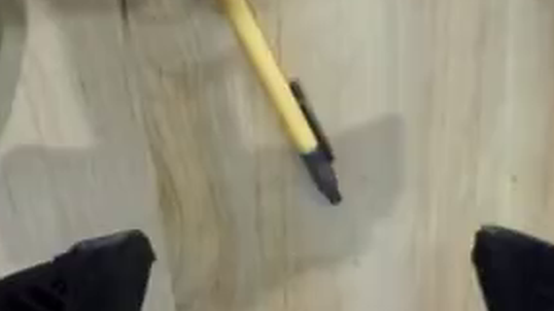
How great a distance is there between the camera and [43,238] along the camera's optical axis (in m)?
0.32

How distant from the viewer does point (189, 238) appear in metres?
0.34

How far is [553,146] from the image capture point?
38.6cm

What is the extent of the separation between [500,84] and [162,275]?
19.5 cm

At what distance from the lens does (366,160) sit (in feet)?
1.16

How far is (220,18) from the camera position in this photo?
0.31 m

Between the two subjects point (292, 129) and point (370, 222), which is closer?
point (292, 129)

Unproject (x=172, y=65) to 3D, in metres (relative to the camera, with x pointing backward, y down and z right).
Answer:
(-0.312, -0.039, -0.045)

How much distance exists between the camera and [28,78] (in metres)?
0.30

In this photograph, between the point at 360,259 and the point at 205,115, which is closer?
the point at 205,115

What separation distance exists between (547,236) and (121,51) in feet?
0.85

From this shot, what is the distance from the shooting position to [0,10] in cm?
28.6

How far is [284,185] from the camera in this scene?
34.5 centimetres

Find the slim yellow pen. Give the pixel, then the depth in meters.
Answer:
(257, 59), 0.314 meters

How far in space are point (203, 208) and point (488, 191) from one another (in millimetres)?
157

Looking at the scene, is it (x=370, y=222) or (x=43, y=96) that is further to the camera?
(x=370, y=222)

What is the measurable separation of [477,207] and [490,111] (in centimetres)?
5.4

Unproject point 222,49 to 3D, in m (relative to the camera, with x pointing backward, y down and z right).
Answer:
(-0.316, -0.046, -0.023)
